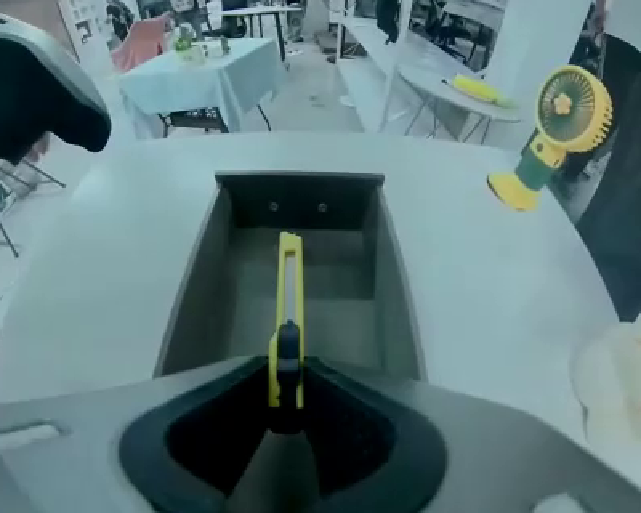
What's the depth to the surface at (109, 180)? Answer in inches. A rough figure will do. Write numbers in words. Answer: Eight inches
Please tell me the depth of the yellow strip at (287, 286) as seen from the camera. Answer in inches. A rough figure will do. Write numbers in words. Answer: Five inches
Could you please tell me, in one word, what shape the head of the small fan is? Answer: Round
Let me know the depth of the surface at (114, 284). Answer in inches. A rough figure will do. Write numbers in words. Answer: Six inches
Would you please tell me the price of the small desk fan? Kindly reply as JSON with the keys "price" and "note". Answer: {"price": null, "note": "The price can't be told from the photo."}
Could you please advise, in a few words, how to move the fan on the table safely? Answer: Lift it gently, keeping it upright.
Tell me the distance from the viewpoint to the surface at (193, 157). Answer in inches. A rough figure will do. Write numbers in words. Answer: Nine inches
